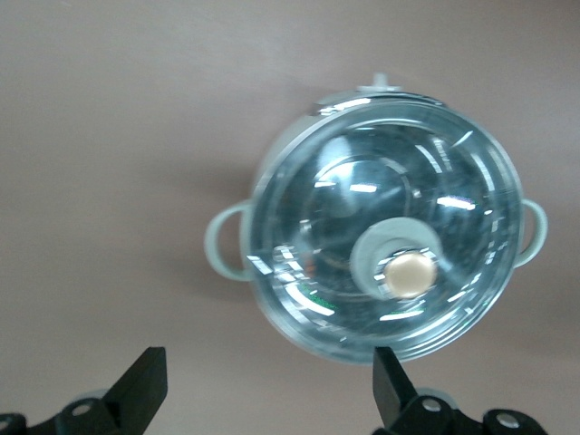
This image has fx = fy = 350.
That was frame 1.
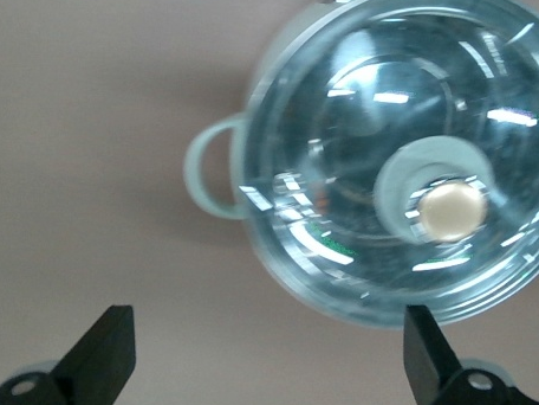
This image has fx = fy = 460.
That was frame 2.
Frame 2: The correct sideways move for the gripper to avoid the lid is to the left.
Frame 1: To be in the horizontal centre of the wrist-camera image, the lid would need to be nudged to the left.
